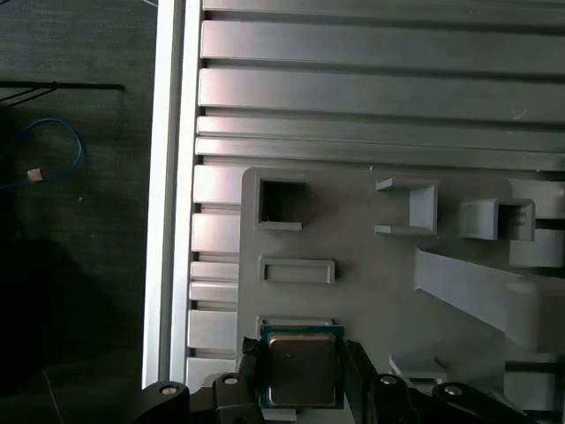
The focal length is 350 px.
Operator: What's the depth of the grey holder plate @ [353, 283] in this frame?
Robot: ~28.0 centimeters
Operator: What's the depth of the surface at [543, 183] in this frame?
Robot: ~28.5 centimeters
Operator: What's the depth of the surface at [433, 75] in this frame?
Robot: ~28.8 centimeters
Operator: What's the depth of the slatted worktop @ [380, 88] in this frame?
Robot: ~28.6 centimeters
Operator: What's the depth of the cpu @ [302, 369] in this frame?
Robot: ~14.8 centimeters
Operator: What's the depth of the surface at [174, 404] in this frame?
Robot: ~9.8 centimeters
